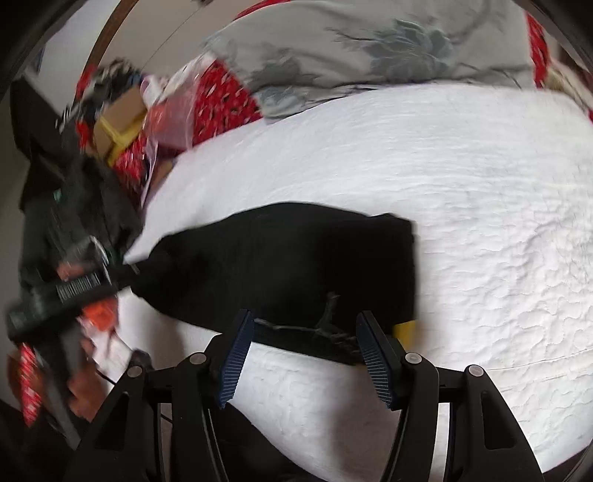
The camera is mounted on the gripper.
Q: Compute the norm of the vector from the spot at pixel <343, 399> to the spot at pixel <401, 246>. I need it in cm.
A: 12.8
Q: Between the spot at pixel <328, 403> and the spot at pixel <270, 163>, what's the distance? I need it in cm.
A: 31.5
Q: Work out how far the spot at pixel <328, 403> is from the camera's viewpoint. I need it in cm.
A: 15.8
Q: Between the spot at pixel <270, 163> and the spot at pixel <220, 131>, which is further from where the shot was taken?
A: spot at pixel <220, 131>
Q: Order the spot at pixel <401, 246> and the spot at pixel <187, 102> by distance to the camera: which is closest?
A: spot at pixel <401, 246>
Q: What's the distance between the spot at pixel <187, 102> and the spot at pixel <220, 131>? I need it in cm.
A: 14.9
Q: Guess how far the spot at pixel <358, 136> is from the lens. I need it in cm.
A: 26.3
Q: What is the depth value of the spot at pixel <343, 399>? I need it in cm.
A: 15.4
